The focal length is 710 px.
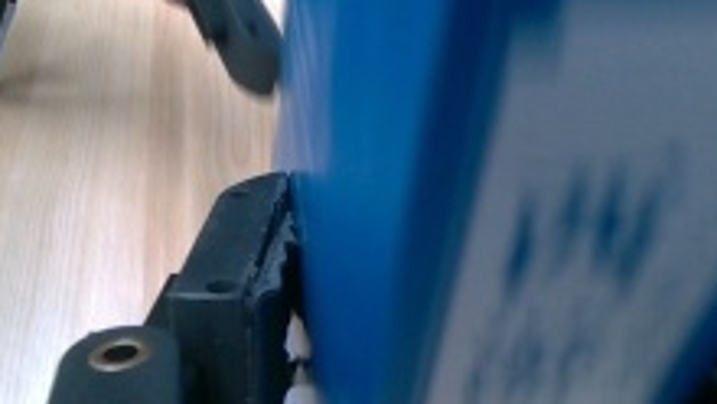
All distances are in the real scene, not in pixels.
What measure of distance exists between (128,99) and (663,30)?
345 millimetres

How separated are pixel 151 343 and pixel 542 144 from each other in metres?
0.043

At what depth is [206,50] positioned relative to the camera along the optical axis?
40.3cm

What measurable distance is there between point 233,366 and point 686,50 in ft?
0.168

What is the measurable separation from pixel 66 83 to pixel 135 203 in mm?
104

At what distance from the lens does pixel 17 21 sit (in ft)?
1.347

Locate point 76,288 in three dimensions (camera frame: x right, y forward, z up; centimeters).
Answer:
(-10.9, 27.4, -3.3)

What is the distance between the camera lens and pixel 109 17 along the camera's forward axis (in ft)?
1.381

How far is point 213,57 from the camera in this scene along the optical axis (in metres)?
0.398

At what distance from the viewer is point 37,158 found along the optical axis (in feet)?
1.074

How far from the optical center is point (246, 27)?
190 millimetres

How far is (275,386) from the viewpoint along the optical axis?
0.080m

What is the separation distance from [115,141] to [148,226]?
0.061m

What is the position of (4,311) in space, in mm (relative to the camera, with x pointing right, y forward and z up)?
(-131, 265, -41)

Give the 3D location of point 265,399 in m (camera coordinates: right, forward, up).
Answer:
(-0.010, 0.077, -0.021)

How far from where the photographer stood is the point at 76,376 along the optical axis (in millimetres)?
66

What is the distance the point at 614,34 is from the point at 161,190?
0.287 metres

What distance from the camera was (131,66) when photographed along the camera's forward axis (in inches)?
15.24
